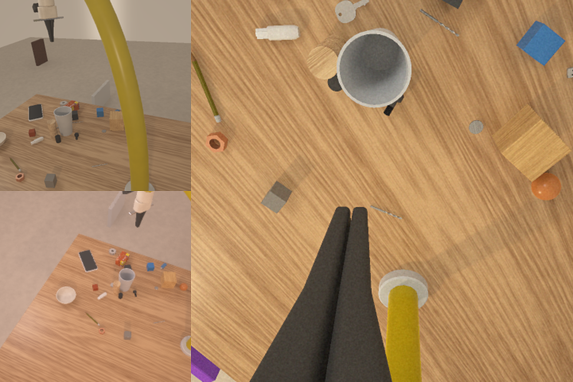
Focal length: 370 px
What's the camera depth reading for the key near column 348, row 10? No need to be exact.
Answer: Maybe 45 cm.
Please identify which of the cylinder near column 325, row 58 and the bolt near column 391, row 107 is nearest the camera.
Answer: the cylinder
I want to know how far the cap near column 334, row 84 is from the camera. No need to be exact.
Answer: The cap near column 334, row 84 sits about 47 cm away.
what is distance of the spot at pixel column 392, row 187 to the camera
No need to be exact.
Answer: 57 cm, roughly.
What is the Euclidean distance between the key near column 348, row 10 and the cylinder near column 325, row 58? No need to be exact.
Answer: They're about 9 cm apart.
